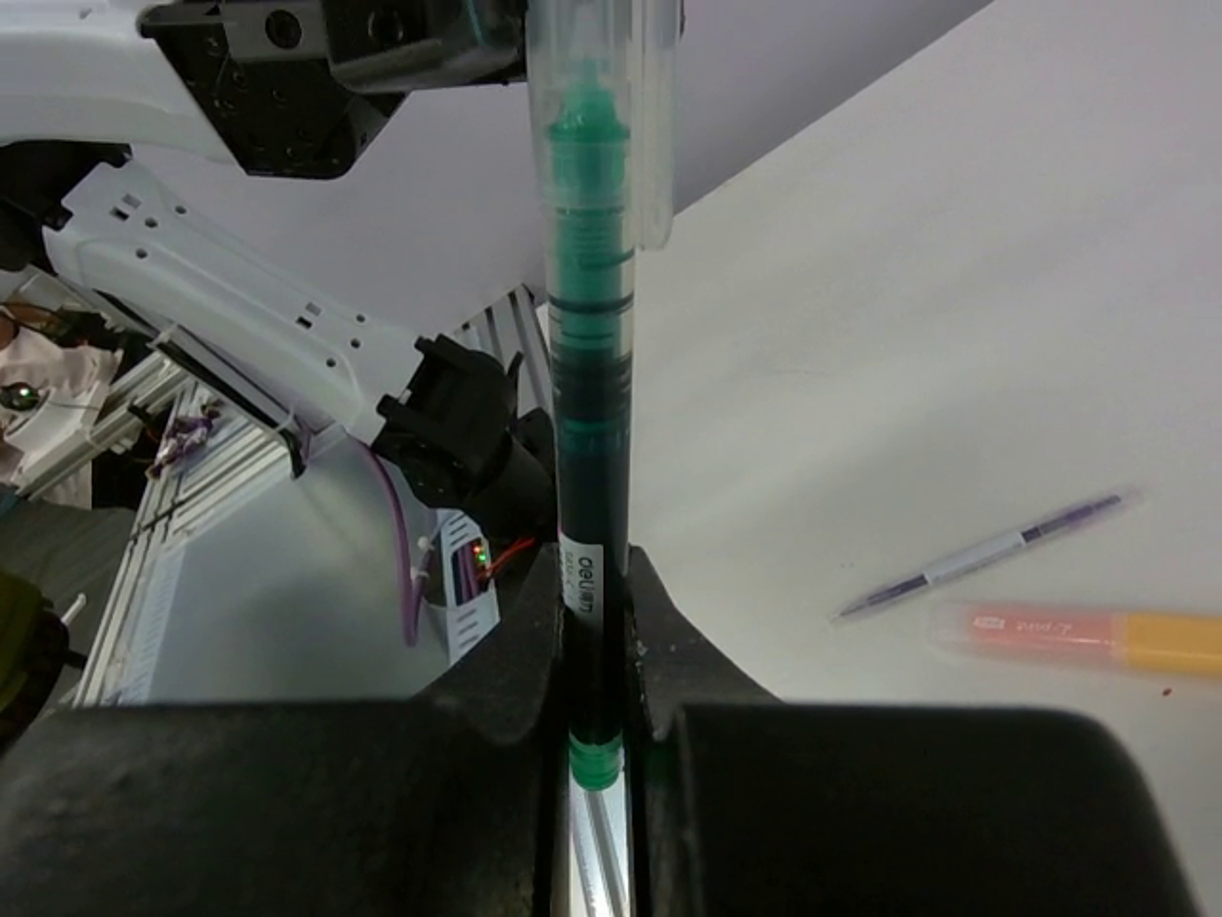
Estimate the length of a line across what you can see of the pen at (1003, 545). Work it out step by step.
True size ≈ 14.1 cm
Endpoints: (839, 615), (1120, 496)
Size in the image = √((1120 - 839)² + (615 - 496)²) = 305 px
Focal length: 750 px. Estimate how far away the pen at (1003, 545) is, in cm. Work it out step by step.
Depth = focal length · true size / size in the image = 750 · 14.1 / 305 = 34.7 cm
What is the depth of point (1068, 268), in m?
0.434
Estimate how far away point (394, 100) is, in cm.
25.8
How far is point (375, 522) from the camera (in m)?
0.654
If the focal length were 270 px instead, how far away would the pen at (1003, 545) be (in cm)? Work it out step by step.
Depth = focal length · true size / size in the image = 270 · 14.1 / 305 = 12.5 cm
